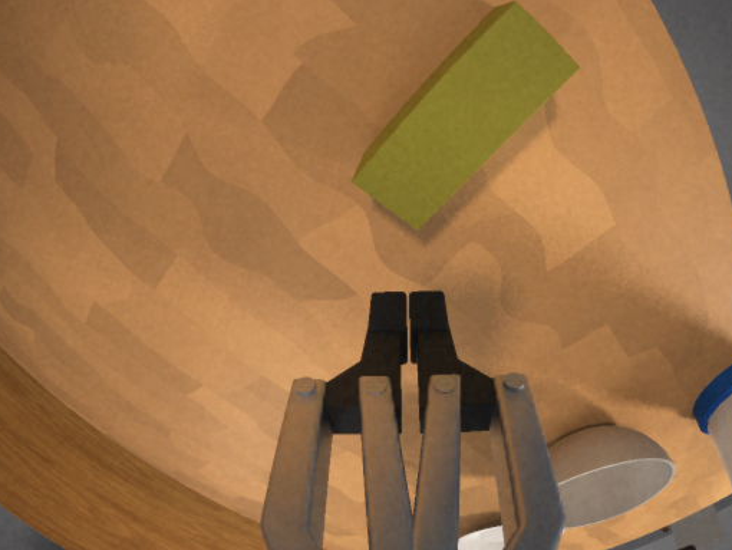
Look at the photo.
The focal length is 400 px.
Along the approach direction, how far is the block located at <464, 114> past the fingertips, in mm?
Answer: Roughly 38 mm.
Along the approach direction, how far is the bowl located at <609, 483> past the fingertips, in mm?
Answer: Roughly 54 mm.
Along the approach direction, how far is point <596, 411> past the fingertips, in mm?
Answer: Roughly 76 mm.
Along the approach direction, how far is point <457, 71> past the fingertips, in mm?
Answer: Roughly 38 mm.
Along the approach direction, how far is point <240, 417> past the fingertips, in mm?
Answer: Roughly 89 mm.
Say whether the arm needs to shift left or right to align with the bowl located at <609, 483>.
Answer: Should be right.
